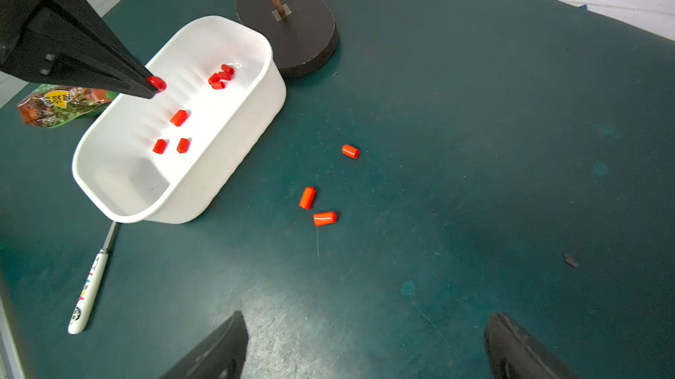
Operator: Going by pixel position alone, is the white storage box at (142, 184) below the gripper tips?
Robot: no
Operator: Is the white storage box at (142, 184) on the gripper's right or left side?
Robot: left
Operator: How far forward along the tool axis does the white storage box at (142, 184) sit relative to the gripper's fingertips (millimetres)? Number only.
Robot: 234
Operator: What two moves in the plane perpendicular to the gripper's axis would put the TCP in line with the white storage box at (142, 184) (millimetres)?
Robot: 293 left, 54 down
